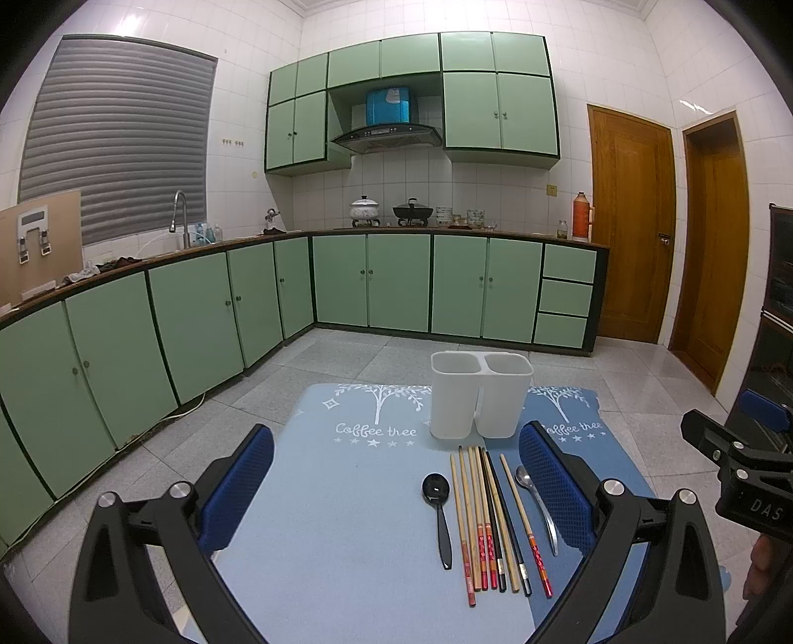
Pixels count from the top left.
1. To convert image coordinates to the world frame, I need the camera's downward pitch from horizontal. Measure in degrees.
19°
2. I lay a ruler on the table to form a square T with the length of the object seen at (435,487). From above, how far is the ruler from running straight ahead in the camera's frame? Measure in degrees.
86°
